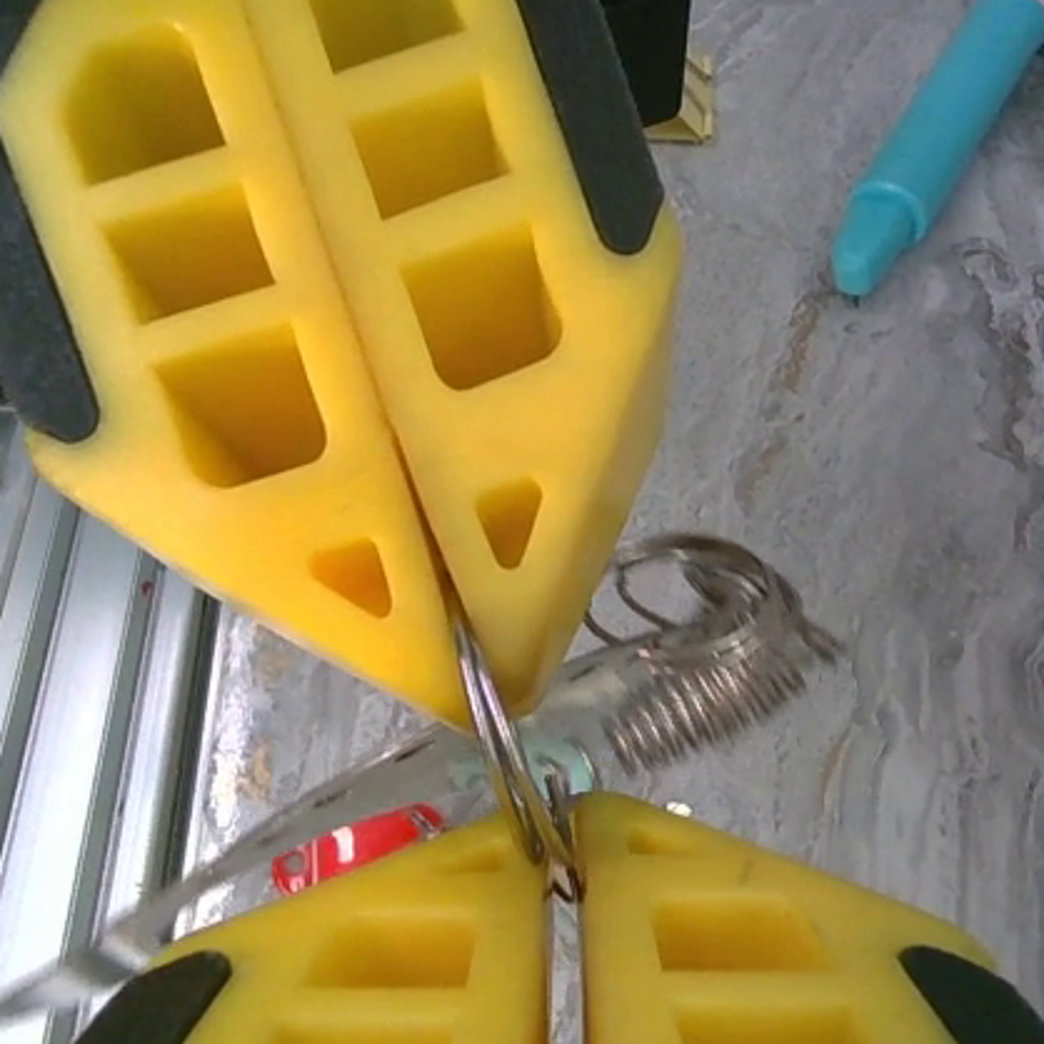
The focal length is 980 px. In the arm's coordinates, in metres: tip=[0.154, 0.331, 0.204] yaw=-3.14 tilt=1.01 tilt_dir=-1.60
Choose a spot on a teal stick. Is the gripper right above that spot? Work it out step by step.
Teal stick: at (957, 88)
Going straight down, the gripper lands at: (533, 1005)
Error right in the image: about 0.169 m
Error up in the image: about 0.317 m
Image right, in the arm's axes = (cos(yaw), sin(yaw)) = (cos(-3.14), sin(-3.14)) = (-1.000, -0.002)
Image up, in the arm's axes = (-sin(yaw), cos(yaw)) = (0.002, -1.000)
Move = error right * image right + error up * image up = 0.169 * (-1.000, -0.002) + 0.317 * (0.002, -1.000) = (-0.168, -0.317) m
Goal = tip + move = (0.154, 0.331) + (-0.168, -0.317) = (-0.014, 0.014) m
Length of the move = sqrt((-0.168)^2 + (-0.317)^2) = 0.359 m
Lined up (within 0.02 m)? 0.359 >= 0.02, so no
